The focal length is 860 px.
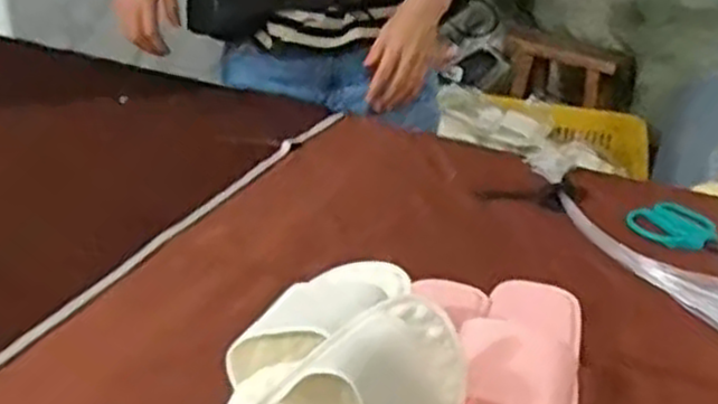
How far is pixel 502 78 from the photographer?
2.66 metres

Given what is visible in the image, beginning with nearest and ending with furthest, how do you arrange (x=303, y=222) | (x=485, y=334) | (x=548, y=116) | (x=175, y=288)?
(x=485, y=334) → (x=175, y=288) → (x=303, y=222) → (x=548, y=116)

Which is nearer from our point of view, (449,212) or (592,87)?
(449,212)

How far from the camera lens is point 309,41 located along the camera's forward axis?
1235mm

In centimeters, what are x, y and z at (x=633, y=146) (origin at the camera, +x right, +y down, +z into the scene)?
(73.2, -14.8, 222.4)

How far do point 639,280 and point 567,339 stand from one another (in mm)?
151

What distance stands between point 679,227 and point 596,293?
16.0 centimetres

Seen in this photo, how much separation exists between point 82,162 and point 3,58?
0.38m

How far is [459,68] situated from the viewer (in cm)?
258.5

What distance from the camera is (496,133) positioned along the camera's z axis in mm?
2151

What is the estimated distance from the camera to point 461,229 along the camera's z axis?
87.0cm

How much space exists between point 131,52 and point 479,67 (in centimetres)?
131.3

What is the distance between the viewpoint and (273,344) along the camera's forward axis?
0.60m

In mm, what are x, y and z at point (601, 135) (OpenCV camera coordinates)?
(649, -176, 2243)

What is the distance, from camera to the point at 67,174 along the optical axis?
3.312ft

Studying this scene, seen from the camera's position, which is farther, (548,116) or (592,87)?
(592,87)

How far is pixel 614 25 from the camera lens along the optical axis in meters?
2.77

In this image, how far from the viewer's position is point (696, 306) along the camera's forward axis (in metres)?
0.74

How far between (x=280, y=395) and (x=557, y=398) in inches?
8.06

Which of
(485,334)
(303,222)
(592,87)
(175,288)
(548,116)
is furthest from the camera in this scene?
(592,87)

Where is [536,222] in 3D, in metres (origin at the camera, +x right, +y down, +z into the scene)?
(0.183, 0.021, 0.866)

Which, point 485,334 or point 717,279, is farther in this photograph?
point 717,279

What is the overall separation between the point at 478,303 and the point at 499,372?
119 mm
